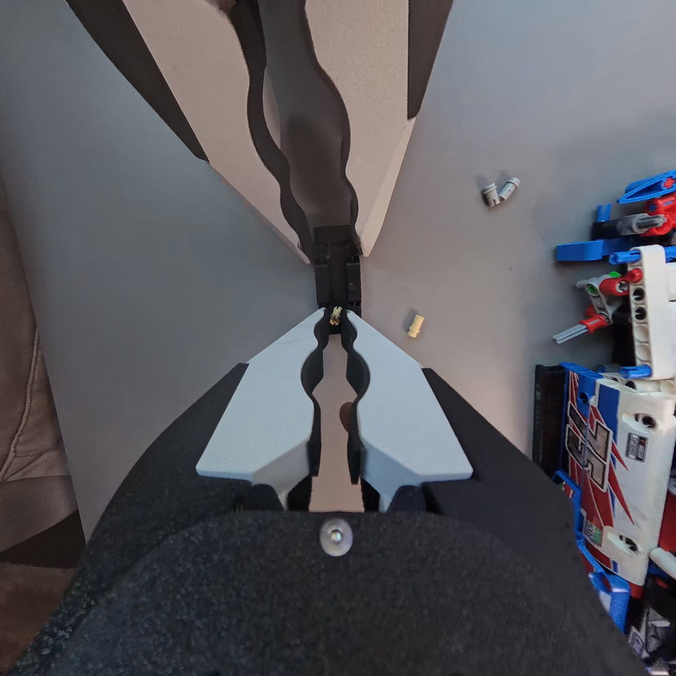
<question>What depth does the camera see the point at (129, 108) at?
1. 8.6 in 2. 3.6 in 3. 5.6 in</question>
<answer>3. 5.6 in</answer>
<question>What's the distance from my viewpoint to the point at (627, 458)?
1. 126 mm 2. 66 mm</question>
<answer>1. 126 mm</answer>
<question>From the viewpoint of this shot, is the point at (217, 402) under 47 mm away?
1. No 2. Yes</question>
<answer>1. No</answer>
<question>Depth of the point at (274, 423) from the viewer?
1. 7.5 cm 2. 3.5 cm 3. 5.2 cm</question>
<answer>1. 7.5 cm</answer>
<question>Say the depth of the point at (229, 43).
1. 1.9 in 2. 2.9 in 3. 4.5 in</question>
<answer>2. 2.9 in</answer>
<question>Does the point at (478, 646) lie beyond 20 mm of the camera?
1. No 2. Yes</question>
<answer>2. Yes</answer>
